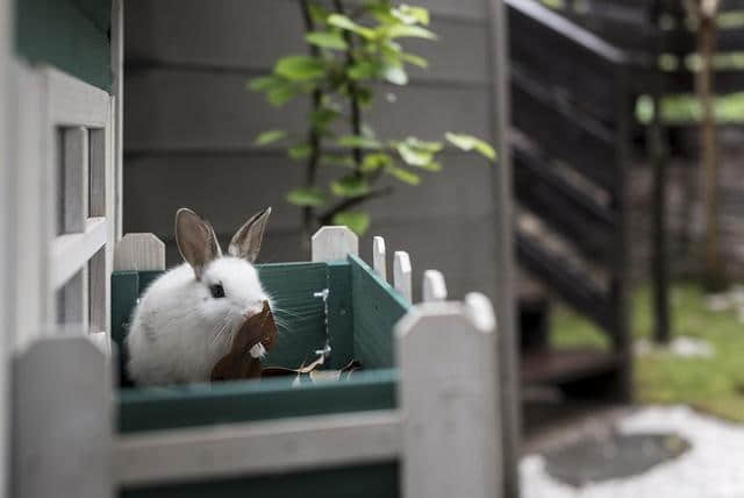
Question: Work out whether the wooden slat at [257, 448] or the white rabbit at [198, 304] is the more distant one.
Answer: The white rabbit

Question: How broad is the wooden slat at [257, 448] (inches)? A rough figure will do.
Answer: 2 inches

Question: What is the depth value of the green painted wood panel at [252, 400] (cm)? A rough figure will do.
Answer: 114 centimeters

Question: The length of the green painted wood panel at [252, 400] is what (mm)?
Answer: 249 millimeters

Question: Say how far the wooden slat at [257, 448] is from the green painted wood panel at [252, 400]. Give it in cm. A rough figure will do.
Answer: 4 centimeters

